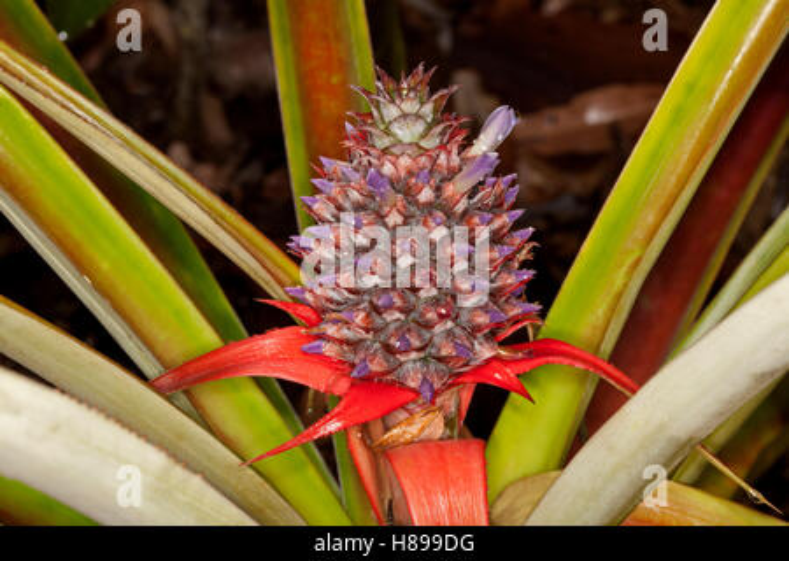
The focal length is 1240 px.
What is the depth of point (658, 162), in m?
0.37
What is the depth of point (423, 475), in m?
0.34
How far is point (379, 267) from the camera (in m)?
0.34
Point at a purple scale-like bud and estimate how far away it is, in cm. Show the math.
Location: (493, 130)
Opposite edges: (472, 155), (511, 109)
Size in the image = √((511 - 472)² + (155 - 109)²) = 60 px
Physical size ≈ 1.7 cm
Depth = focal length · physical size / size in the image = 1240 · 1.7 / 60 = 35.1 cm
